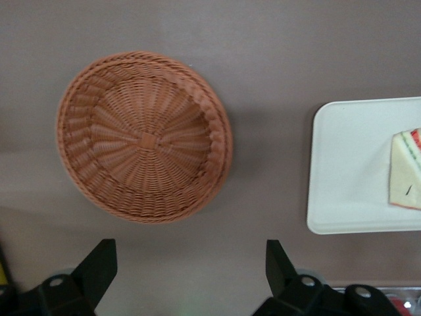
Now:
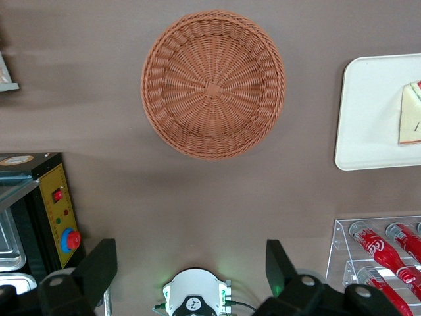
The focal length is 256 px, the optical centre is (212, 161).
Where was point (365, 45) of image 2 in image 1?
[340, 86]
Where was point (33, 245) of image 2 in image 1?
out of view
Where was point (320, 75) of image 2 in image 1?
[284, 122]
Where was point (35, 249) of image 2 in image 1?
out of view
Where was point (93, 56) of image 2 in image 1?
[9, 101]
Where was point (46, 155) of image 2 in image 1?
out of view
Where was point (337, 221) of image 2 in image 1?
hidden
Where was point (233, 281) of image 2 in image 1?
out of view
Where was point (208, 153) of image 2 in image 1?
[144, 216]
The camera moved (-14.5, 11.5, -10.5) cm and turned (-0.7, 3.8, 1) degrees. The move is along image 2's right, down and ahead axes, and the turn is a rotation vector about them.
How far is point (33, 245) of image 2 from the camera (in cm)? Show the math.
Match in image 1: out of view, so can't triangulate
Depth ≈ 53.0 cm
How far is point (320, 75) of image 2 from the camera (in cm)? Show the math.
Match in image 1: (284, 122)
Lens distortion: small
Corrected for the turn = (284, 122) rotated by (0.7, -3.8, -1) degrees = (265, 118)
Shift in x = 265 − 320 = -55 px
Pixels from centre = 265 − 212 = 53 px
Depth = (focal length × move right − pixels from centre × move ahead) / shift = (256 × (-14.5) − 53 × (-10.5)) / (-55) = (-3712 − (-556.5)) / (-55) = -3155.5 / (-55) = 57.4 cm
